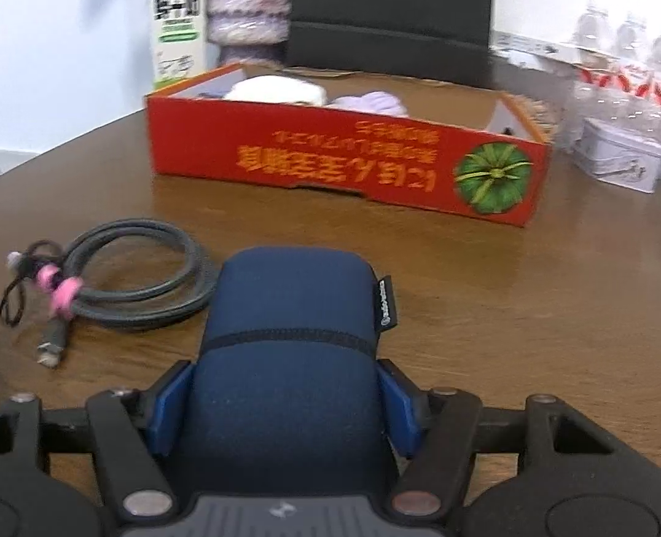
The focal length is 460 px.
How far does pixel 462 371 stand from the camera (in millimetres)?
205

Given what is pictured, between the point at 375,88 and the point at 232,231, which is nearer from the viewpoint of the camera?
the point at 232,231

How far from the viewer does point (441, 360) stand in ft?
0.692

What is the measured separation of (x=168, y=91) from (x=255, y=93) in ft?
0.268

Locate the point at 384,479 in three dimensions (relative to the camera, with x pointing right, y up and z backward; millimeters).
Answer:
(14, -51, -102)

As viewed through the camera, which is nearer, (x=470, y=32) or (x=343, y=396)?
(x=343, y=396)

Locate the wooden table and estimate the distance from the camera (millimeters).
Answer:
(529, 309), 250 millimeters

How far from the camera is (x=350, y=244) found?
0.298 meters

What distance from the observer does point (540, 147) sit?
0.303 m

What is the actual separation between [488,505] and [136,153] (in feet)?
1.513

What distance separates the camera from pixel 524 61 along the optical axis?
46.5 cm

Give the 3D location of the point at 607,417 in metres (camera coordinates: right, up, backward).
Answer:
(0.134, -0.071, -0.181)

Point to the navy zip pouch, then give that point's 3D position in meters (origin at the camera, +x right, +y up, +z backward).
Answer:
[293, 316], at (-0.011, -0.014, -0.136)

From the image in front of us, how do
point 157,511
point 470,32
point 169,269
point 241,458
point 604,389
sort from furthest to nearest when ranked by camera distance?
1. point 470,32
2. point 169,269
3. point 604,389
4. point 241,458
5. point 157,511

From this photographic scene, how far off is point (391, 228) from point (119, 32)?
689mm

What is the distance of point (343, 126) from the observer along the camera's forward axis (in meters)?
0.326

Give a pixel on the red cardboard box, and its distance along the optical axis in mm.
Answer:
[344,161], 342 mm

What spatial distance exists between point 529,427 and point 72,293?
21.1cm

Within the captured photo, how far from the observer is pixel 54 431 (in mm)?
78

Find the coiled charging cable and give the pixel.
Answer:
[129, 273]

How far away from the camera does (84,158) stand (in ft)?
1.369
